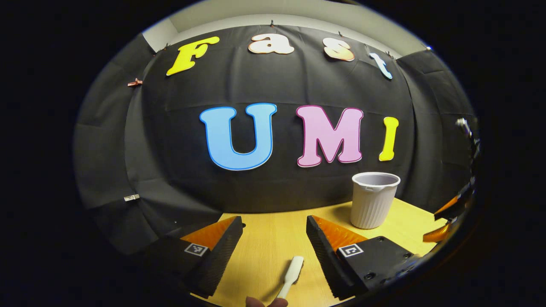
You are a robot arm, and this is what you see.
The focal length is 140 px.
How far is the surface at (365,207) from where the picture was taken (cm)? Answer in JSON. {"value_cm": 42.2}
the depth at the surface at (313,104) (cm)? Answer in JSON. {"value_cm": 52.4}
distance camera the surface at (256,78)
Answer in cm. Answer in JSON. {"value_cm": 48.2}
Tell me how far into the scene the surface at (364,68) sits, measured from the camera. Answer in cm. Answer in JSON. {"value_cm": 49.7}
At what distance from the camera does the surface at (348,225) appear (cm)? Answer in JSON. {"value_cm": 47.4}
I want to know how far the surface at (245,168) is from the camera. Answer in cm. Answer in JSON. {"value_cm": 56.7}
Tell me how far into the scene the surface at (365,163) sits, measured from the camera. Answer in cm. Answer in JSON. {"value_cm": 58.7}
